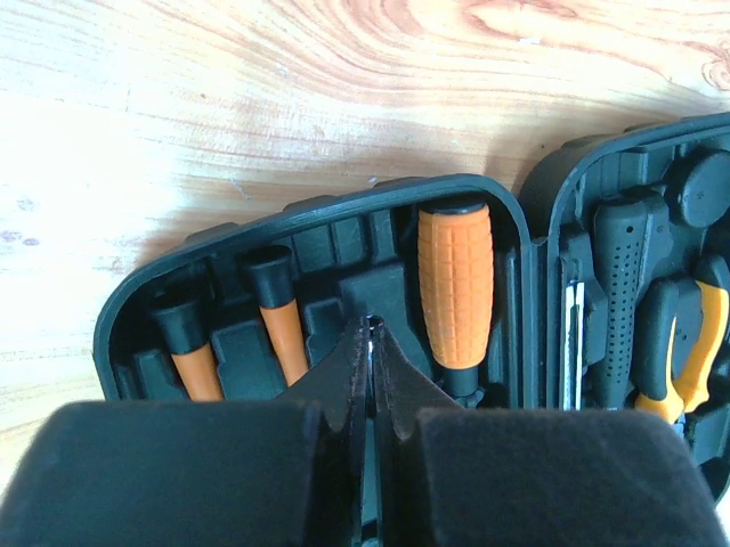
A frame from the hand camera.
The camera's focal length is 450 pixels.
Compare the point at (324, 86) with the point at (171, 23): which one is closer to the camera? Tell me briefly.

Pretty sure it's the point at (171, 23).

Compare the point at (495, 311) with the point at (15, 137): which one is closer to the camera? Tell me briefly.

Pretty sure it's the point at (15, 137).

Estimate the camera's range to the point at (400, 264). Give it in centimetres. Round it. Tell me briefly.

Estimated at 15 cm.

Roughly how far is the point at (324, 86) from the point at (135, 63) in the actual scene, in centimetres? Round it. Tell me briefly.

The distance is about 6 cm.

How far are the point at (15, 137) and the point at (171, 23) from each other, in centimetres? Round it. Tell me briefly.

It's about 5 cm.

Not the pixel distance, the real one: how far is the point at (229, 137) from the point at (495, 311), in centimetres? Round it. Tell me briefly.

About 11 cm.

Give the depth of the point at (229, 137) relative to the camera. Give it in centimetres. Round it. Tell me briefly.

Its depth is about 14 cm.

